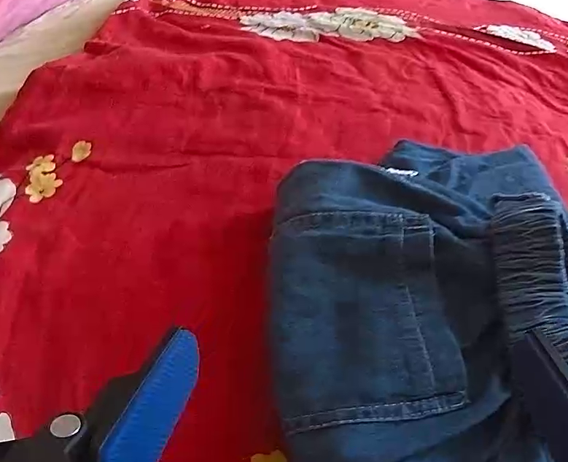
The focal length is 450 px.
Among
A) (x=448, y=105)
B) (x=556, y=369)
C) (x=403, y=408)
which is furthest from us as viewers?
(x=448, y=105)

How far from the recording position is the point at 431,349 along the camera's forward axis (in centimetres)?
16.9

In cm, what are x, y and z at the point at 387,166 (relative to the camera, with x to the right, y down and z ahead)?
(6.5, -4.1, 27.7)

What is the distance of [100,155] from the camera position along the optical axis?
30.5 cm

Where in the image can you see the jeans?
(419,363)

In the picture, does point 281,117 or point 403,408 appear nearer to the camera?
point 403,408

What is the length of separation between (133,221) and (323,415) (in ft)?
0.540

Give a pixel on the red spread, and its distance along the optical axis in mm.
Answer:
(186, 144), 309 mm

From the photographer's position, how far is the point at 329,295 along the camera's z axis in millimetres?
191

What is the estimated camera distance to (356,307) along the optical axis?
18.6cm

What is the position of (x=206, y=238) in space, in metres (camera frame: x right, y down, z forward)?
(-0.044, 0.004, 0.254)

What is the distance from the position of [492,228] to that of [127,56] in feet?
1.069

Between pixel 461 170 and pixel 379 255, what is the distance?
0.105 meters

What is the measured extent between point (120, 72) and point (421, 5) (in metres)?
0.446

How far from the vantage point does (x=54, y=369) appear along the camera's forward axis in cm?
19.4

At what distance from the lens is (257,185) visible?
0.283 meters

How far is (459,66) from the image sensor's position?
1.358ft

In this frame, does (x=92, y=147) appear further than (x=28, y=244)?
Yes

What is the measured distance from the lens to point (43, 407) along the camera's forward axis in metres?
0.181

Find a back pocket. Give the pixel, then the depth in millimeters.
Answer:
[383,320], 180 millimeters
